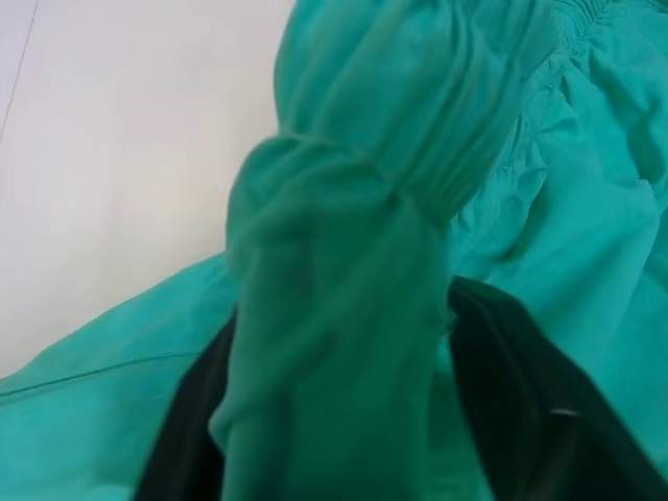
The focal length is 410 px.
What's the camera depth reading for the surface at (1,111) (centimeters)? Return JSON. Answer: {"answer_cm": 23.5}
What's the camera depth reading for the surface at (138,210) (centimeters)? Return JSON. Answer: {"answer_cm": 19.1}
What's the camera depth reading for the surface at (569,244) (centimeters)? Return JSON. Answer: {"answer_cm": 11.8}
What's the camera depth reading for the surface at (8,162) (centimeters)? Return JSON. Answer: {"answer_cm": 22.0}
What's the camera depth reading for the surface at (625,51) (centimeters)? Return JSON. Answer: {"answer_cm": 14.0}
